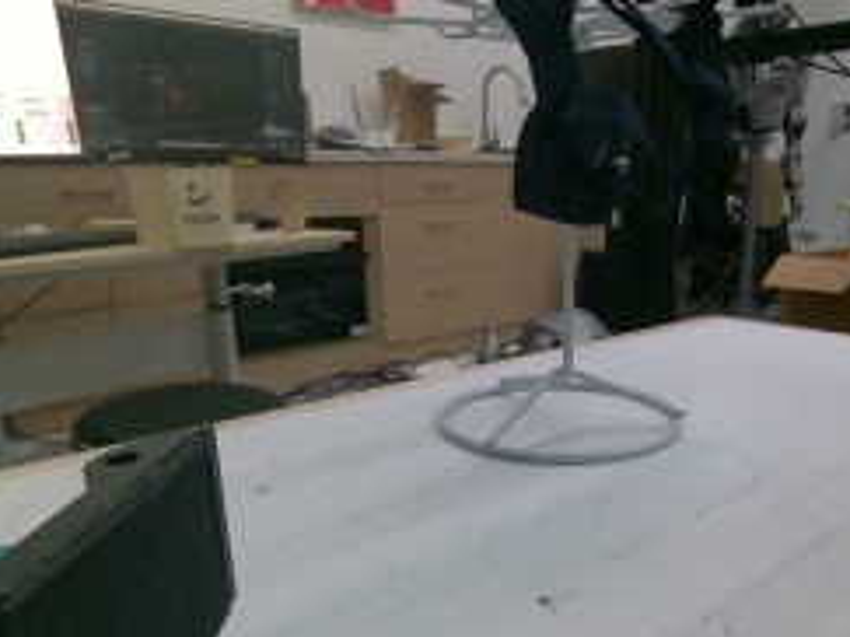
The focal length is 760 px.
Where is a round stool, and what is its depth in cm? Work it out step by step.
Location: (155, 411)
Edge pixels: (73, 428), (261, 388)
Size in the image = sqrt((261 - 73)^2 + (428 - 388)^2) = 192 px
Actual size ≈ 28.9 cm
Depth = focal length * actual size / size in the image = 760 * 28.9 / 192 = 114.4 cm
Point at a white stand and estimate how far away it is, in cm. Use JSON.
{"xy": [641, 439], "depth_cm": 39.9}
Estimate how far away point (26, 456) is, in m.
2.143
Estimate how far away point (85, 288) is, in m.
2.098
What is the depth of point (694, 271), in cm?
358.6
